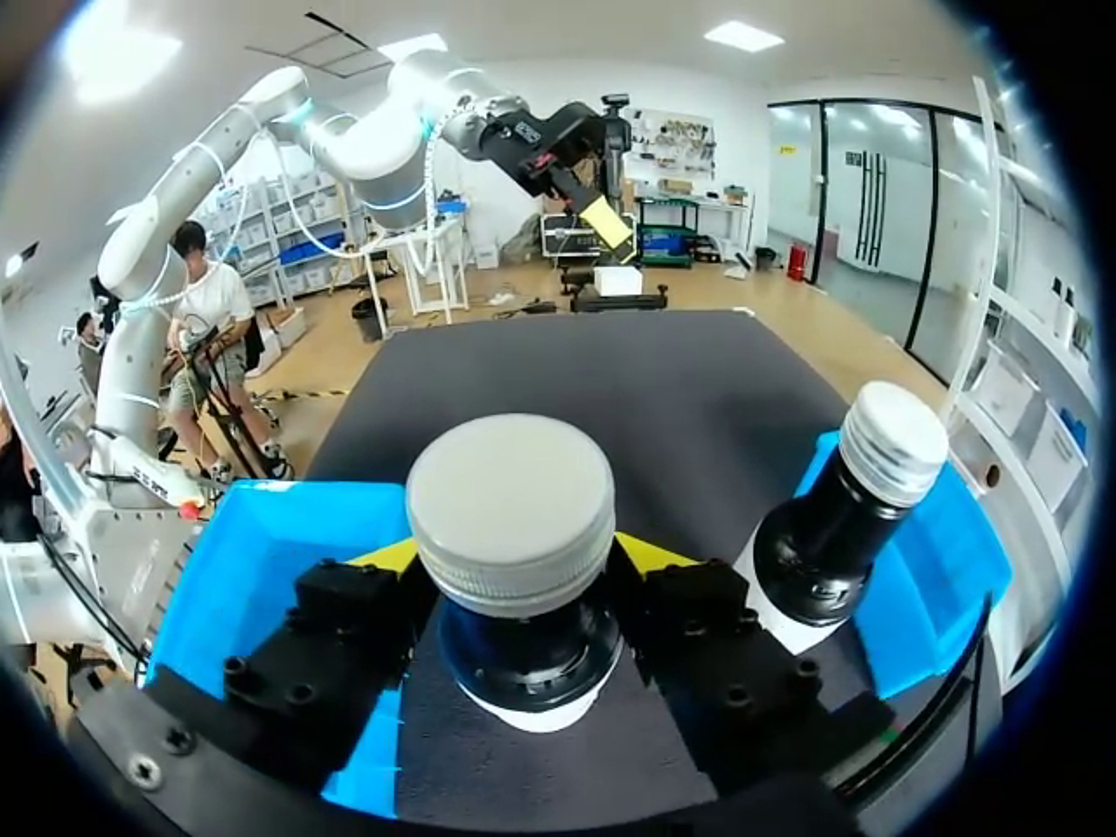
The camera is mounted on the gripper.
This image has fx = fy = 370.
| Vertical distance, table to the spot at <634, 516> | 0.0in |
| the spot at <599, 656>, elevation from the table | 5.2in |
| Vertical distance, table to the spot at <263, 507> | 1.9in |
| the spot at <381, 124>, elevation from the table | 13.2in |
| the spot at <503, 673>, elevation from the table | 5.4in |
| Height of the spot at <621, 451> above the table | 0.0in |
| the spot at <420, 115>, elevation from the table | 13.2in |
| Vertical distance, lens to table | 9.6in |
